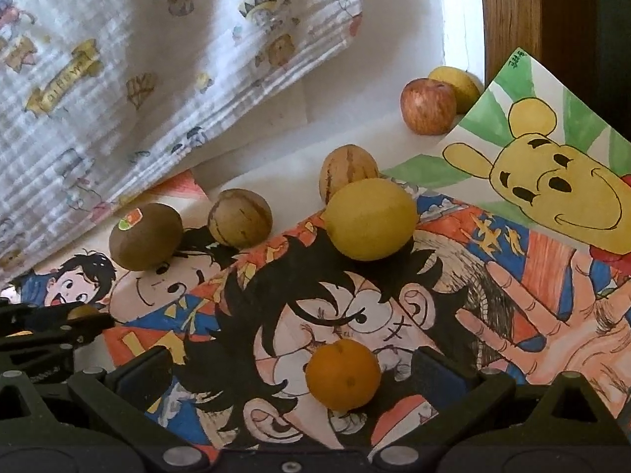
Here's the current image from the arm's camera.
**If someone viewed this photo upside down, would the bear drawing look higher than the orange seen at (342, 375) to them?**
No

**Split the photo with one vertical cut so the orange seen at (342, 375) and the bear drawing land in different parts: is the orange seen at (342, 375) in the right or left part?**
Left

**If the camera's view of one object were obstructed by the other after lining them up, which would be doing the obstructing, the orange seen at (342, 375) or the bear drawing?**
The orange

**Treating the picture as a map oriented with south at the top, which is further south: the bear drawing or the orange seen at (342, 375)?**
The bear drawing

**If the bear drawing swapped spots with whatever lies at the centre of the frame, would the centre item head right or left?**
Right

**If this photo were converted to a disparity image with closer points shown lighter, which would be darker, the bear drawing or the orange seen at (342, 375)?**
The bear drawing

